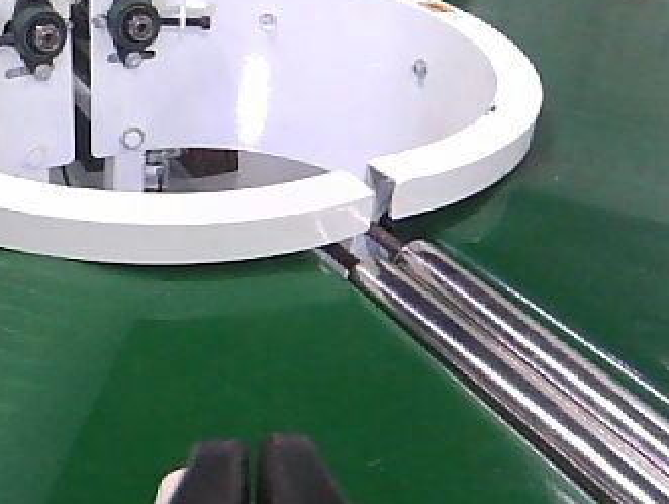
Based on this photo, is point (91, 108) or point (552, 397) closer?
point (552, 397)

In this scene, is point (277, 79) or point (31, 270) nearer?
point (31, 270)

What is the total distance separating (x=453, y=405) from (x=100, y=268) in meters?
0.243

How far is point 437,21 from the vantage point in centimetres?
105.0

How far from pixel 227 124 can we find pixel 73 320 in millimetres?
633

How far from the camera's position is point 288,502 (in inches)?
3.84

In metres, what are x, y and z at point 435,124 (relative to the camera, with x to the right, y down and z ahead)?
(0.102, -0.131, 1.041)

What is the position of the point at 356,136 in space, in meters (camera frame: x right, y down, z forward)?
(0.024, -0.131, 1.141)

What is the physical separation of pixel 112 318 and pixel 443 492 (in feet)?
0.739

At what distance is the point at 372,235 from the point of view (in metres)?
0.735

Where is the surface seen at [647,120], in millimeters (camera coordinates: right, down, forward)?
(296, -125, 988)

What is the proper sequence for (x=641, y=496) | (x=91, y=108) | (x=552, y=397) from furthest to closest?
1. (x=91, y=108)
2. (x=552, y=397)
3. (x=641, y=496)

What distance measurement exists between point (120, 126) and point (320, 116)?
0.241m

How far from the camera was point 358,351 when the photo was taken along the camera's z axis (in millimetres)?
611

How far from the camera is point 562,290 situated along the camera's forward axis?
0.709 meters

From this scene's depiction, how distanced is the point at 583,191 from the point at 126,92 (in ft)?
1.856

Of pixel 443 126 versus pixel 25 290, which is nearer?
pixel 25 290

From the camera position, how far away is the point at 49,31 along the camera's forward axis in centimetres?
103.7

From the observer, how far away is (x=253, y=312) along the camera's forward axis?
63.0 cm

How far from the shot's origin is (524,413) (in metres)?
0.586

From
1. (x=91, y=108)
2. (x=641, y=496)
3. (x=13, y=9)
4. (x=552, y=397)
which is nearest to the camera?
(x=641, y=496)

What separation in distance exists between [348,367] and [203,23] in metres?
0.661

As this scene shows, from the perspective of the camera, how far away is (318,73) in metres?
1.151
